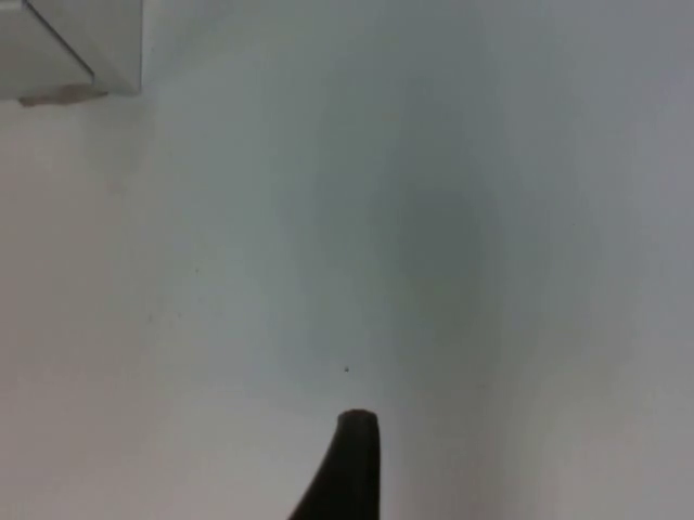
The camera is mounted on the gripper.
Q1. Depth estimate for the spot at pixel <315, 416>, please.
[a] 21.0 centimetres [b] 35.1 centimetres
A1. [b] 35.1 centimetres

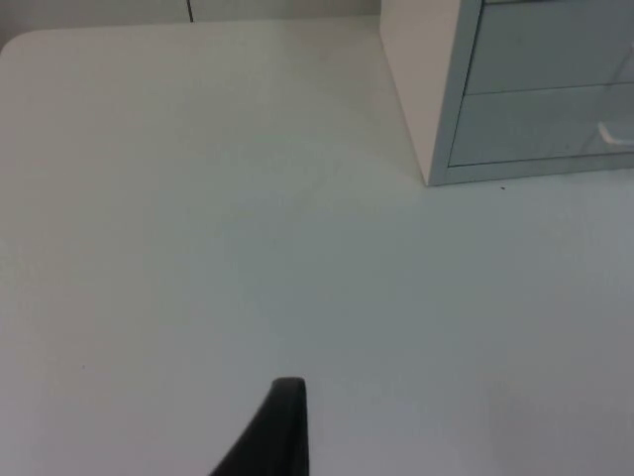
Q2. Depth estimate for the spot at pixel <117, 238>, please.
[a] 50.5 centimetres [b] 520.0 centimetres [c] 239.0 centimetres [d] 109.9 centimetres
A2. [a] 50.5 centimetres

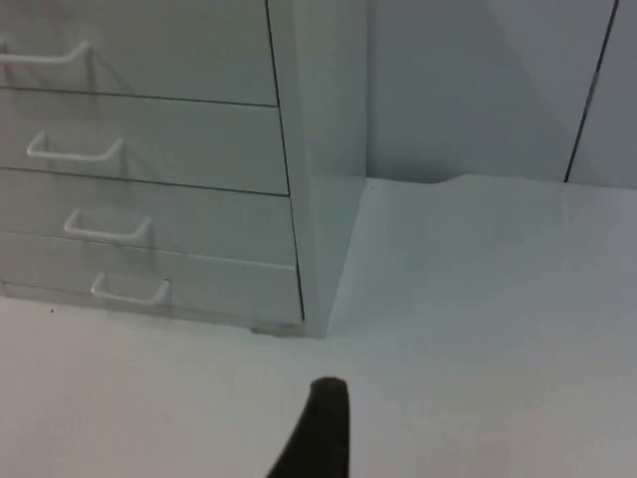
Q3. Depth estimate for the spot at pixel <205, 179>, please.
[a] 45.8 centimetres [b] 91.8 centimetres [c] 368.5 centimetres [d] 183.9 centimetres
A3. [a] 45.8 centimetres

